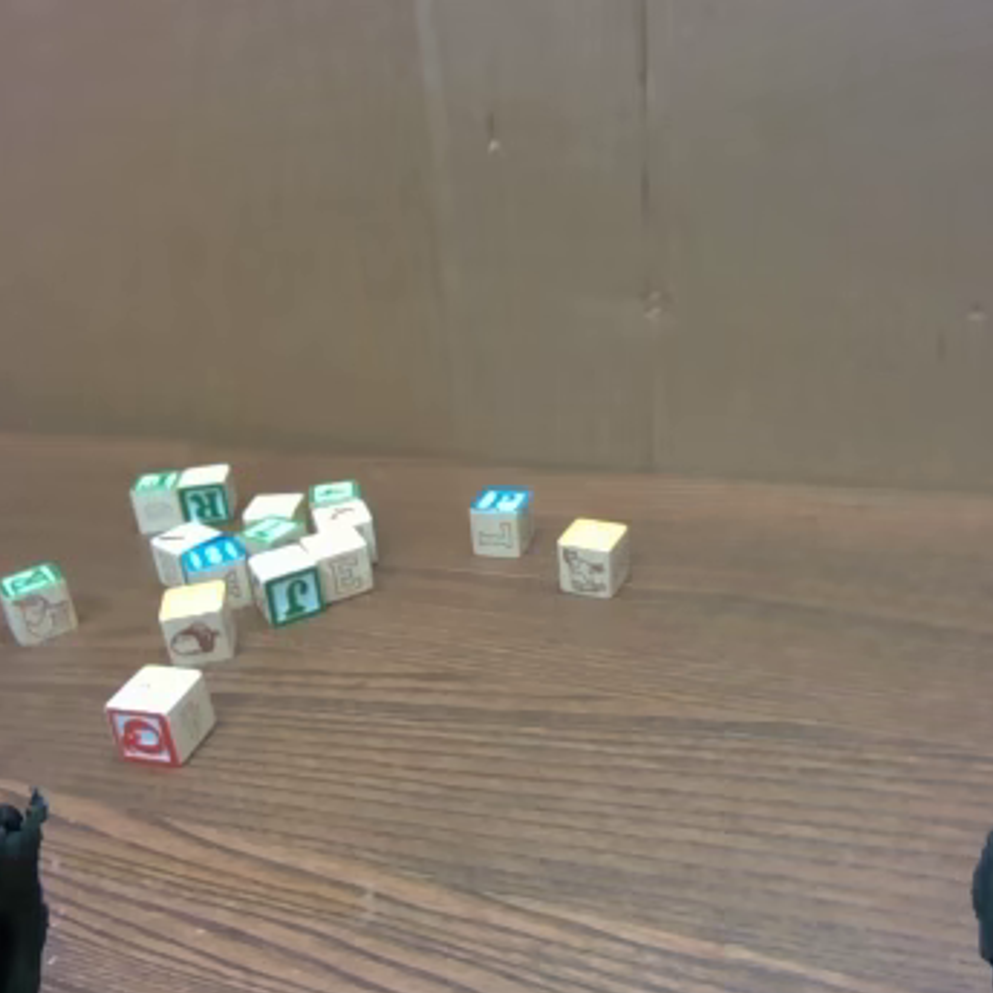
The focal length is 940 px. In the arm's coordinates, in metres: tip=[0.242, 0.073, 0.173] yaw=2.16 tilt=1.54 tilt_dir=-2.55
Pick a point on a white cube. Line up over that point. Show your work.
White cube: pixel (593, 544)
Where the gripper would land: below the picture
Offset right in the picture ≈ 0.020 m
Offset up in the picture ≈ 0.367 m
Picture right, in the arm's axes = (cos(yaw), sin(yaw)) = (cos(2.16), sin(2.16)) = (-0.556, 0.831)
Picture up, in the arm's axes = (-sin(yaw), cos(yaw)) = (-0.831, -0.556)
Move = offset right × picture right + offset up × picture up = 0.020 × (-0.556, 0.831) + 0.367 × (-0.831, -0.556) = (-0.316, -0.187) m
New position = tip + move = (0.242, 0.073) + (-0.316, -0.187) = (-0.074, -0.114) m
Distance to move = √((-0.316)² + (-0.187)²) = 0.367 m
Lined up to begin with (within 0.02 m)? 0.367 ≥ 0.02, so no
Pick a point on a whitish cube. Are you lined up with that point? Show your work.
Whitish cube: pixel (497, 509)
Where the gripper would land: below the picture
Offset right in the picture ≈ -0.032 m
Offset up in the picture ≈ 0.416 m
Picture right, in the arm's axes = (cos(yaw), sin(yaw)) = (cos(2.16), sin(2.16)) = (-0.556, 0.831)
Picture up, in the arm's axes = (-sin(yaw), cos(yaw)) = (-0.831, -0.556)
Move = offset right × picture right + offset up × picture up = -0.032 × (-0.556, 0.831) + 0.416 × (-0.831, -0.556) = (-0.328, -0.258) m
New position = tip + move = (0.242, 0.073) + (-0.328, -0.258) = (-0.086, -0.185) m
Distance to move = √((-0.328)² + (-0.258)²) = 0.417 m
Lined up (within 0.02 m)? 0.417 ≥ 0.02, so no
